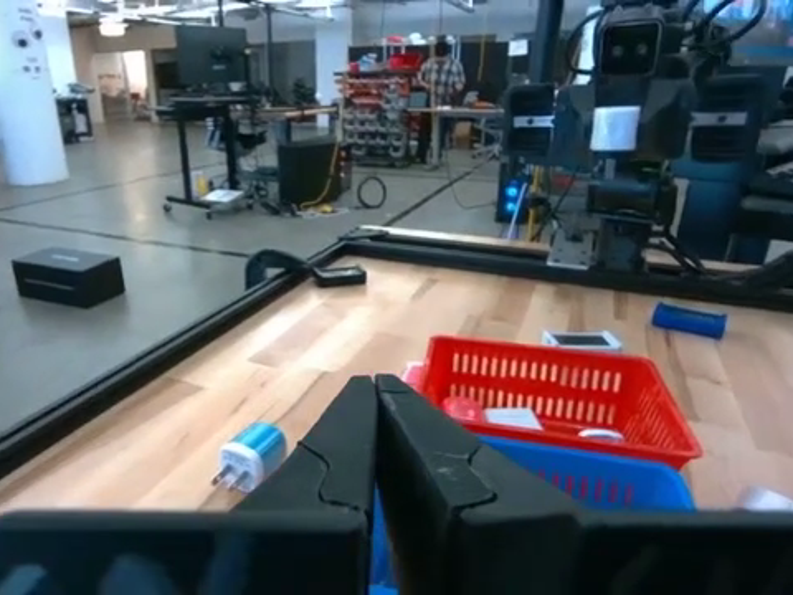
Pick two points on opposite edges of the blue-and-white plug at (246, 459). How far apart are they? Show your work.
Real size ≈ 5.0 cm
Edge pixels: (219, 484), (280, 430)
Apparent size = √((280 − 219)² + (484 − 430)²) = 81 px
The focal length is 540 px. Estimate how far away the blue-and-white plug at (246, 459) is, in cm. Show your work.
Distance = focal length × real size ÷ apparent size = 540 × 5.0 ÷ 81 = 33.3 cm
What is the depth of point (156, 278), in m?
3.102
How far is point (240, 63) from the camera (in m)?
3.654
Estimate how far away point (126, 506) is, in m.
0.327
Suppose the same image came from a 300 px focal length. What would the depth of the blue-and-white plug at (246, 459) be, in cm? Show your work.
Distance = focal length × real size ÷ apparent size = 300 × 5.0 ÷ 81 = 18.5 cm
